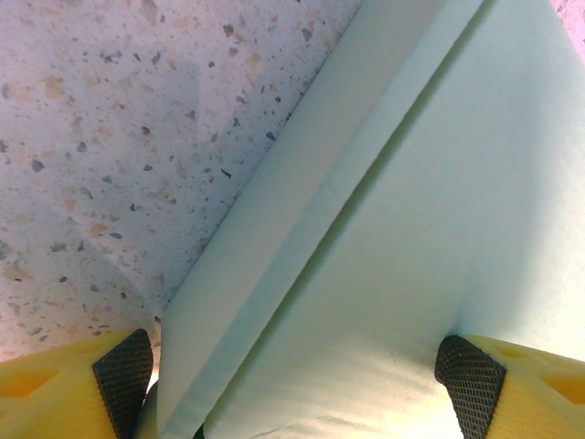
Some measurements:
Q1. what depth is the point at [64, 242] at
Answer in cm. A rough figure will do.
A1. About 8 centimetres.

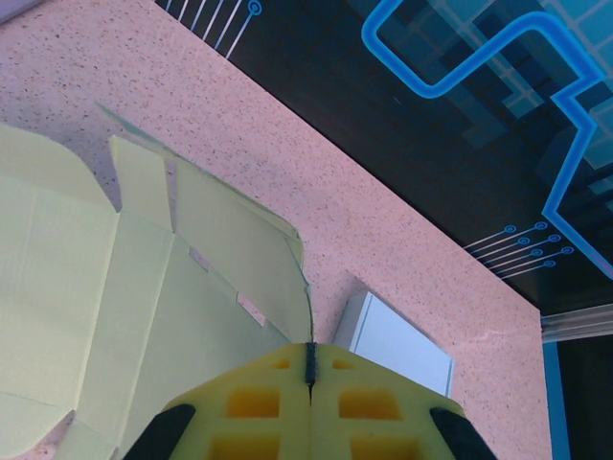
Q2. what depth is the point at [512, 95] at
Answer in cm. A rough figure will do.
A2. About 44 centimetres.

